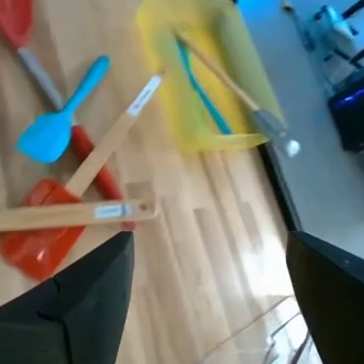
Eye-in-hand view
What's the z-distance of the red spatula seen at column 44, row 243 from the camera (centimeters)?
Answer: Roughly 33.2 centimeters.
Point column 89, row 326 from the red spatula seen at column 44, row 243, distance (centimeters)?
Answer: Roughly 28.8 centimeters.
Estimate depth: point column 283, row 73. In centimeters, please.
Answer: Roughly 278.1 centimeters.
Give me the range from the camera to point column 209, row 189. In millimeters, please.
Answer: Roughly 512 millimeters.
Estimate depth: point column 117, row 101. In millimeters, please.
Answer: Roughly 464 millimeters.
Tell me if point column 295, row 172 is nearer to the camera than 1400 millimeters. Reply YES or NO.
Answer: NO.
